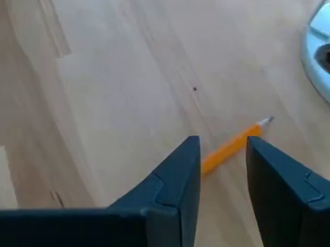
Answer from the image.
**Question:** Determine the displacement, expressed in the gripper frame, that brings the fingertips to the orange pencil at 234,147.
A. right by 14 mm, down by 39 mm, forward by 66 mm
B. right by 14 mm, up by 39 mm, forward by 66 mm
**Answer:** A. right by 14 mm, down by 39 mm, forward by 66 mm

